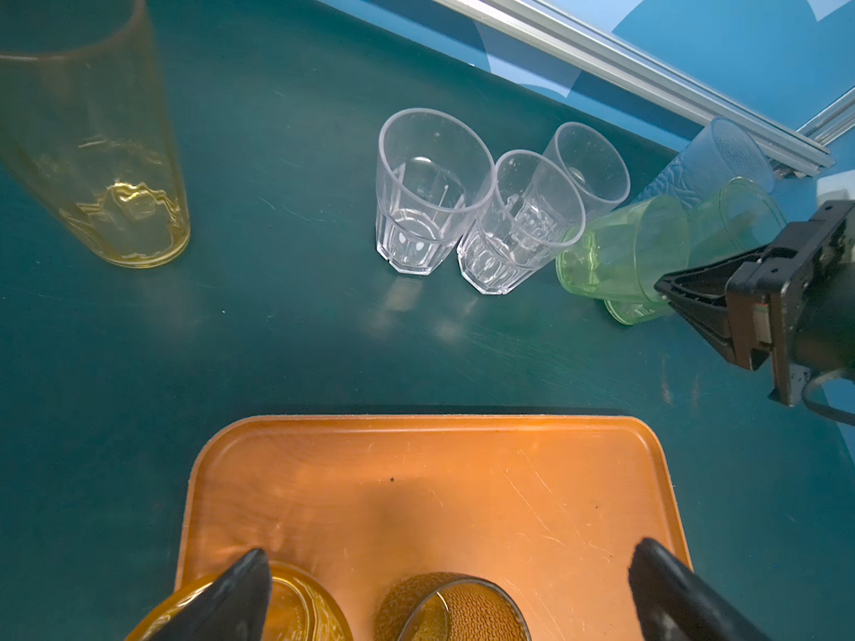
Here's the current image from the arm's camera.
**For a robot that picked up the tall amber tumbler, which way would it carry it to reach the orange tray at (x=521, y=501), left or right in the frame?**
Right

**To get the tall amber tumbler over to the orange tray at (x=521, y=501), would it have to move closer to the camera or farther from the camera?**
Farther

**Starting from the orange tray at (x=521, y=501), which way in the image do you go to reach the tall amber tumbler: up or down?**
Up

